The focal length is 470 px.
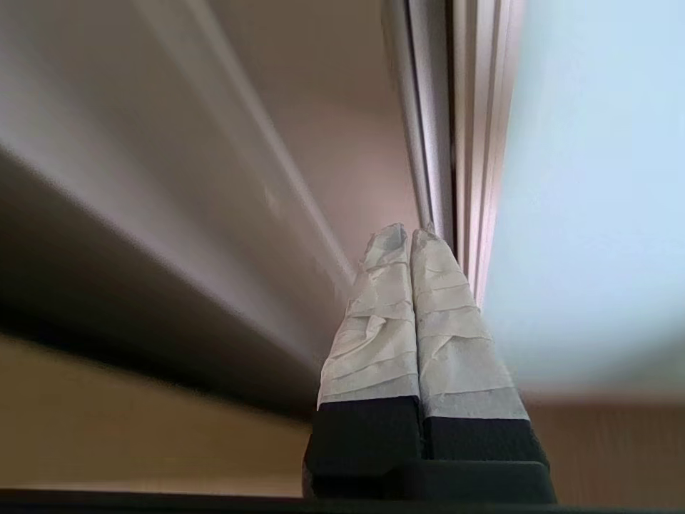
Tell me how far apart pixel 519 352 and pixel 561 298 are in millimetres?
171

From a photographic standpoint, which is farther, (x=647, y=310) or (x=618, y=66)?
(x=647, y=310)

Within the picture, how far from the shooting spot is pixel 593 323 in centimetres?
42.9

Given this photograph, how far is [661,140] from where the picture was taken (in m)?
0.20

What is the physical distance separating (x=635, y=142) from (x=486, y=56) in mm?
89

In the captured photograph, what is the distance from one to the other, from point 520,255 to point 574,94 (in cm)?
15.2

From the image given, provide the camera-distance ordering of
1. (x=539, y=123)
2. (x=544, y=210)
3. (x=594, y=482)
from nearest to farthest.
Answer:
(x=539, y=123)
(x=544, y=210)
(x=594, y=482)

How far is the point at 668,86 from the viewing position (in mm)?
177

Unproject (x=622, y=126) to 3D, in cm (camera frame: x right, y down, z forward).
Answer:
(12.2, -5.7, 20.0)

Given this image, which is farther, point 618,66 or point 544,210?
point 544,210

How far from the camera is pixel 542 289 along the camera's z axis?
368 mm

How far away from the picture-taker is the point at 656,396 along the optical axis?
2.160 ft

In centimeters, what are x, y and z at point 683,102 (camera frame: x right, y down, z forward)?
(13.8, -6.2, 18.4)

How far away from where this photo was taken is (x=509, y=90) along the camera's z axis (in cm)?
18.9

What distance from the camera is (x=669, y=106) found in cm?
18.7

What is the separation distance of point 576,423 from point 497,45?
69.8 cm

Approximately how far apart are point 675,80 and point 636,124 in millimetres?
25

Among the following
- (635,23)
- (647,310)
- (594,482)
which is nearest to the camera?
(635,23)

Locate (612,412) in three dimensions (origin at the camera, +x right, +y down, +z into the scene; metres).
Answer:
(0.415, 0.240, 0.697)

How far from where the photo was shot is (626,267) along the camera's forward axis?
0.32 m

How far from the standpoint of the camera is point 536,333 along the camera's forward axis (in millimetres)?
470

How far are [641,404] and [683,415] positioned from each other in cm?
6.1
